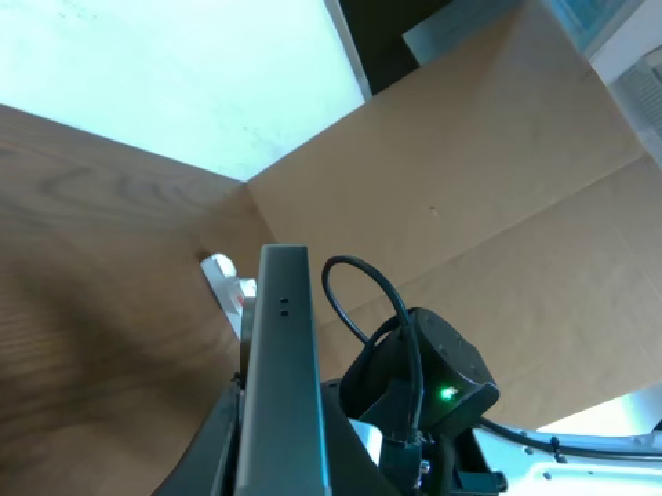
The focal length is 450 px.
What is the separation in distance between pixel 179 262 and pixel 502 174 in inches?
27.60

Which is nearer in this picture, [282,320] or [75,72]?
[282,320]

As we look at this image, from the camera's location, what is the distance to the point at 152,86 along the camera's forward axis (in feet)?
1.916

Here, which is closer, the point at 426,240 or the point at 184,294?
the point at 184,294

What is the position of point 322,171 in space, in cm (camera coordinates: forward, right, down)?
(109.9, -2.5, -18.7)

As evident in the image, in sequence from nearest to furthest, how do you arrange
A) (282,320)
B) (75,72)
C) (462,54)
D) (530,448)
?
(282,320), (530,448), (75,72), (462,54)

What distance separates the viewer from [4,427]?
29.3 cm

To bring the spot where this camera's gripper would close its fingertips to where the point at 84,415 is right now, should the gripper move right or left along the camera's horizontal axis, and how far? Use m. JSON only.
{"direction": "left", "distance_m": 0.200}

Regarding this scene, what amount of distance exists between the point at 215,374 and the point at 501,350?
65.5 centimetres

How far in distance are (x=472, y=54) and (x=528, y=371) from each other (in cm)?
68.7

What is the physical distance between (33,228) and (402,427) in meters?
0.393

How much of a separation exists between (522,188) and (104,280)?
83.9cm

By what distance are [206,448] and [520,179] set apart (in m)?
1.018

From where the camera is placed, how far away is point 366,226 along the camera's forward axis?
3.490ft

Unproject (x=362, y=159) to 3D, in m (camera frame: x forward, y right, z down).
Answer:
(1.072, 0.070, -0.210)

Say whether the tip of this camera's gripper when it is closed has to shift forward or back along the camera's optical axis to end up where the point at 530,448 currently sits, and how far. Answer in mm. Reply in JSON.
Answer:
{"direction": "forward", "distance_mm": 232}

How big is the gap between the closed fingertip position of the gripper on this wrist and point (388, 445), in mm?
138

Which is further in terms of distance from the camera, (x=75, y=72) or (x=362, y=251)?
(x=362, y=251)

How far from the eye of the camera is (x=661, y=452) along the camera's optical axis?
1.153 ft

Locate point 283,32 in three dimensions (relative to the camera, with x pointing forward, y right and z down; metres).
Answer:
(0.633, -0.069, -0.307)

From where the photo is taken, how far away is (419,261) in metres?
1.031

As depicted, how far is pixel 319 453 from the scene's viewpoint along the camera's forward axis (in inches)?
2.70

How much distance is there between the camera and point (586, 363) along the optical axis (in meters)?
0.950

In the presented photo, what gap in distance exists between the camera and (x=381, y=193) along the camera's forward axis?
1057 millimetres

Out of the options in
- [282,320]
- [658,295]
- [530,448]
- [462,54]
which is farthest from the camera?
[462,54]

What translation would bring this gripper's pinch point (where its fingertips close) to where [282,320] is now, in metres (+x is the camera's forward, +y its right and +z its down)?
(0.001, -0.001, -0.018)

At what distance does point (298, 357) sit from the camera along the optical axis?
8.7cm
